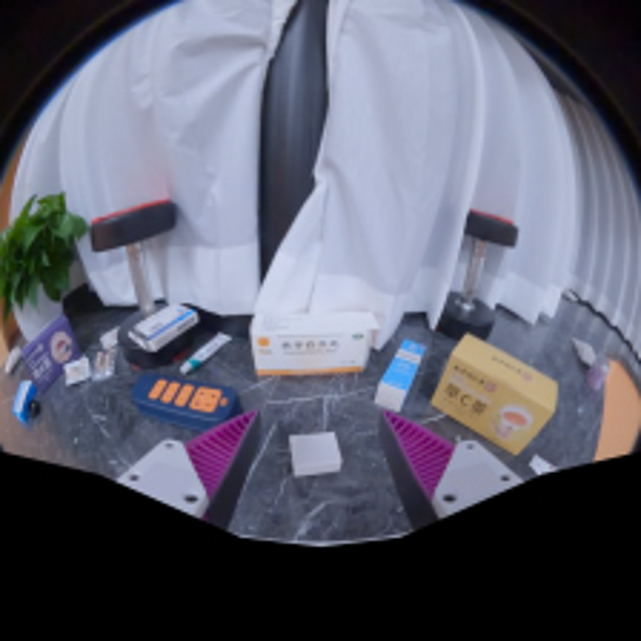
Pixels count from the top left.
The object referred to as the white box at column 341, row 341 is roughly 0.17 meters long.
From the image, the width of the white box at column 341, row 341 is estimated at 0.09 meters.
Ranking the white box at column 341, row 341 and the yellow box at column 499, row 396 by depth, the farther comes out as the white box.
